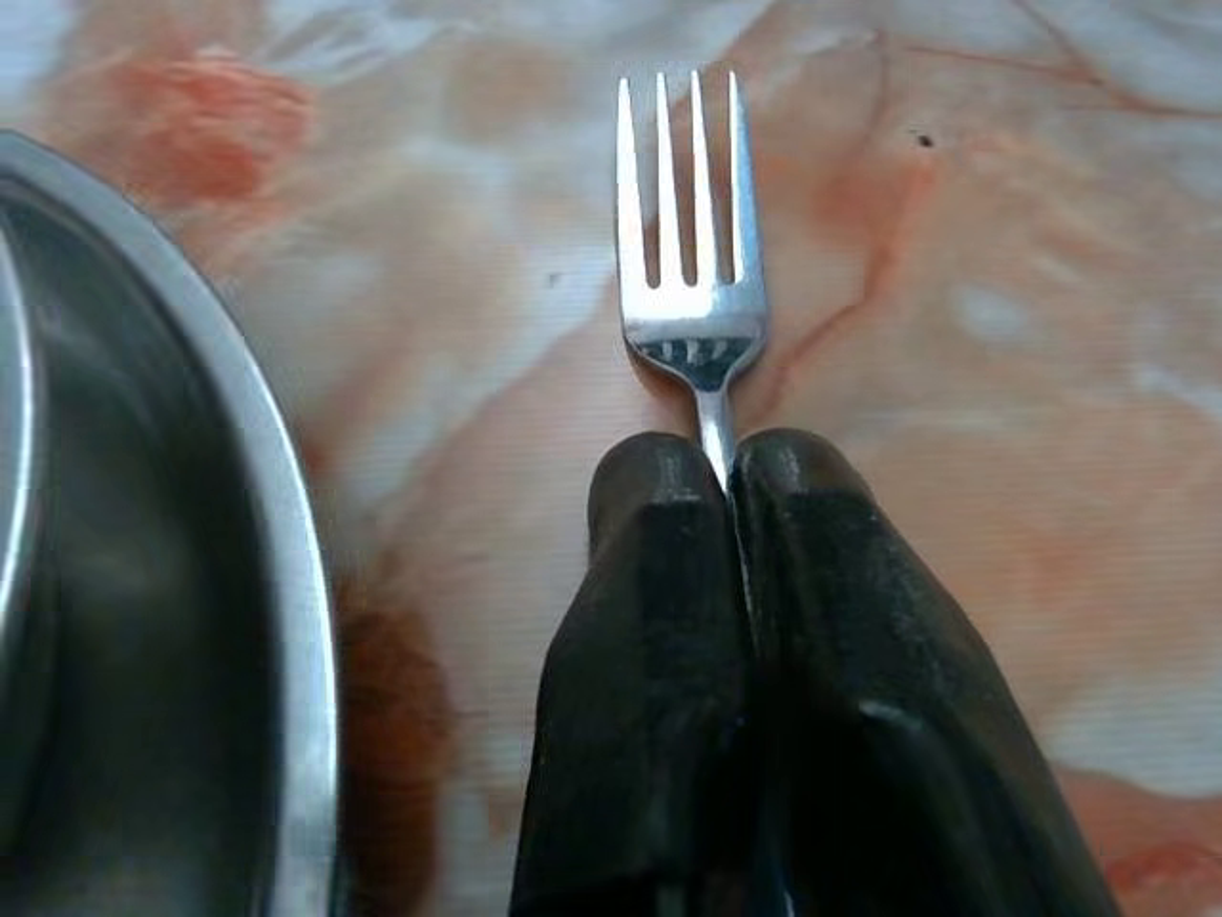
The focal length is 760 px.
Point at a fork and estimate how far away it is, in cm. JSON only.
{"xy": [701, 329], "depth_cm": 12.0}
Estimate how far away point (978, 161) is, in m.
0.14
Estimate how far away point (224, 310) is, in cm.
9.8
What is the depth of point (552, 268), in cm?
12.3
